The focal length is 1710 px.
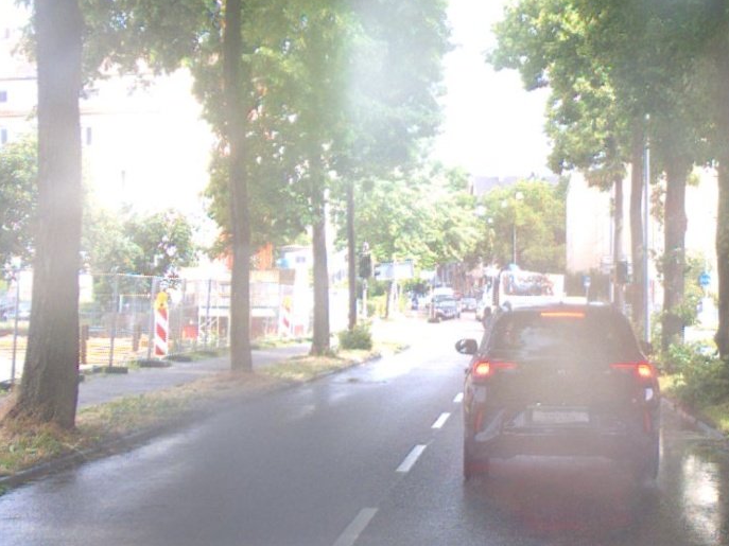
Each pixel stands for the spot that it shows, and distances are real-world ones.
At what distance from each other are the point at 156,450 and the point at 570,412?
25.1ft

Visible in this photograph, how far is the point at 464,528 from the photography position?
12.3 m

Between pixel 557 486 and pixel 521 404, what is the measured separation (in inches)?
29.0

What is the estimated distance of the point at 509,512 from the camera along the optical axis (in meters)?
14.4

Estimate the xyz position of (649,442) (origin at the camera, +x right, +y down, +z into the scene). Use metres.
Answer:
(2.42, 1.37, 14.40)

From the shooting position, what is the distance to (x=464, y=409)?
1469 cm

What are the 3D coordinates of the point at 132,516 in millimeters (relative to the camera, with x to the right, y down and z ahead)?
(-1811, 1826, 13709)

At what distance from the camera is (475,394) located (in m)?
14.6

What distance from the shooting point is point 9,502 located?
15383mm

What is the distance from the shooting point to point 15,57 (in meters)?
31.4

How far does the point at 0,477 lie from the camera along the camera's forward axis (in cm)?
1618

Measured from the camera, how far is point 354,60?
42.5m

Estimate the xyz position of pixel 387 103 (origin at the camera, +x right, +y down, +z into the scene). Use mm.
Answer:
(666, -4483, 47825)

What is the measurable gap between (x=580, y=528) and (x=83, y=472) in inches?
285

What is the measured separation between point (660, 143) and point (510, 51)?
41.5 feet

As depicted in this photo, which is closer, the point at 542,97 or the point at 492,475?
the point at 492,475

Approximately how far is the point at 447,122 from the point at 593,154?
15.9 metres

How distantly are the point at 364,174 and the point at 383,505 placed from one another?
99.8 feet

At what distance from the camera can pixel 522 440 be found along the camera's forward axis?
1452 cm
